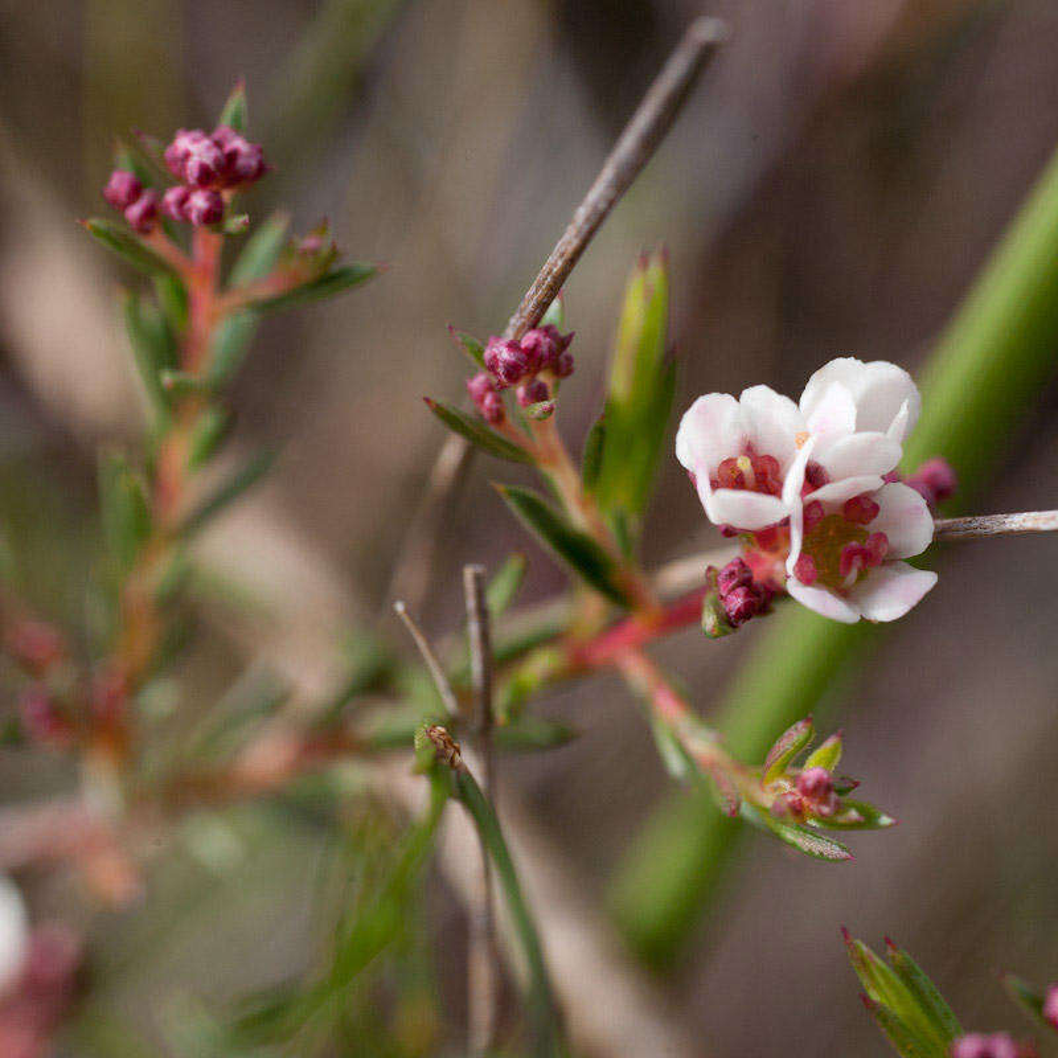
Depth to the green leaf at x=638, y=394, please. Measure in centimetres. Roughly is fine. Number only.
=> 7
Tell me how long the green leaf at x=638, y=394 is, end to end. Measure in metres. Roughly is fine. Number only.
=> 0.01
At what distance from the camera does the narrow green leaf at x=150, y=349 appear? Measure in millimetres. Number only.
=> 70
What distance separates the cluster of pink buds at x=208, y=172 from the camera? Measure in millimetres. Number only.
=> 60
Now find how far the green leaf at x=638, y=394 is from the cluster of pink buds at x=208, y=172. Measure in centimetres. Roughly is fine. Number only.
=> 2
